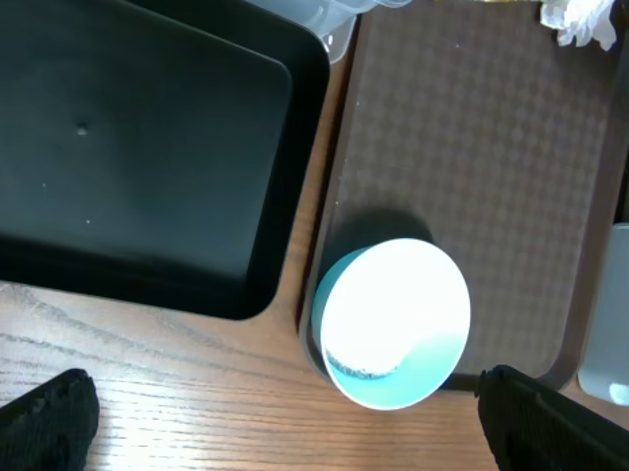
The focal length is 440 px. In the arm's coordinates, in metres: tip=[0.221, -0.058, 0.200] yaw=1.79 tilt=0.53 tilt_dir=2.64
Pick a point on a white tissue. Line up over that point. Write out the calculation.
White tissue: at (575, 12)
Spot straight below the gripper: (169, 267)
Gap right in the image: about 0.322 m
Gap up in the image: about 0.203 m
Image right, in the arm's axes = (cos(yaw), sin(yaw)) = (cos(1.79), sin(1.79)) = (-0.217, 0.976)
Image up, in the arm's axes = (-sin(yaw), cos(yaw)) = (-0.976, -0.217)
Move = gap right * image right + gap up * image up = 0.322 * (-0.217, 0.976) + 0.203 * (-0.976, -0.217) = (-0.268, 0.270) m
Goal = tip + move = (0.221, -0.058) + (-0.268, 0.270) = (-0.047, 0.212) m
Distance to move = sqrt((-0.268)^2 + 0.270^2) = 0.380 m
Lined up before the move (within 0.02 m)? 0.380 >= 0.02, so no
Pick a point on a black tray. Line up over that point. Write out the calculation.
Black tray: at (85, 123)
Spot straight below the gripper: (169, 267)
Gap right in the image: about -0.050 m
Gap up in the image: about 0.090 m
Image right, in the arm's axes = (cos(yaw), sin(yaw)) = (cos(1.79), sin(1.79)) = (-0.217, 0.976)
Image up, in the arm's axes = (-sin(yaw), cos(yaw)) = (-0.976, -0.217)
Move = gap right * image right + gap up * image up = -0.050 * (-0.217, 0.976) + 0.090 * (-0.976, -0.217) = (-0.077, -0.068) m
Goal = tip + move = (0.221, -0.058) + (-0.077, -0.068) = (0.144, -0.126) m
Distance to move = sqrt((-0.077)^2 + (-0.068)^2) = 0.103 m
Lined up before the move (within 0.02 m)? 0.103 >= 0.02, so no
